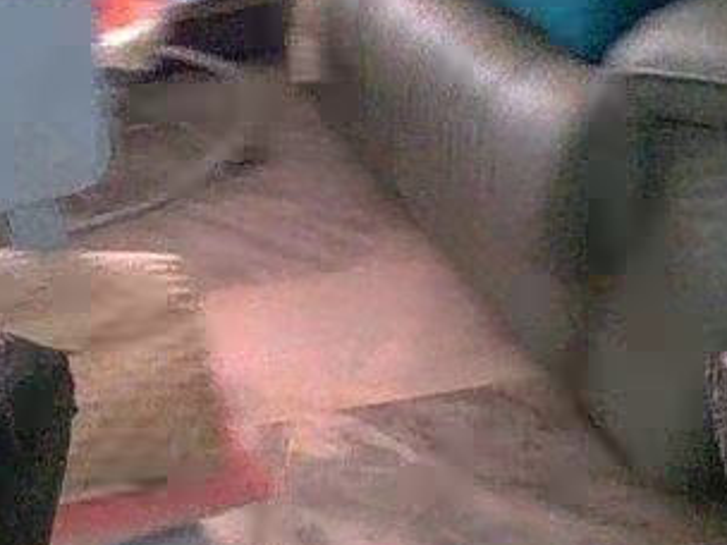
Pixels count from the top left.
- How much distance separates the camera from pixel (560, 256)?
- 41.5 inches.
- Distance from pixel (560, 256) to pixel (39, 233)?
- 21.1 inches.
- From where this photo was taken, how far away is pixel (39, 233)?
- 34.2 inches.
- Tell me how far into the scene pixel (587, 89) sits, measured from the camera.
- 38.7 inches.
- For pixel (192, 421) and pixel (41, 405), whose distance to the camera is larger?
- Pixel (192, 421).
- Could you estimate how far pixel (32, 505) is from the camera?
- 3.4 inches.
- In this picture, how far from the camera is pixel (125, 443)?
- 27.3 inches.
